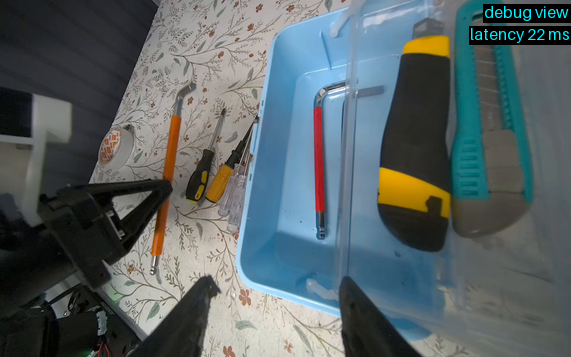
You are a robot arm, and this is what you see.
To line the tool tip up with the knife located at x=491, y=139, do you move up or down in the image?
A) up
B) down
A)
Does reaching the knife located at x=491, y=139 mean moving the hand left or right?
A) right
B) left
A)
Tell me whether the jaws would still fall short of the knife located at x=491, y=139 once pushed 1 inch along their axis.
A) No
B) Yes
B)
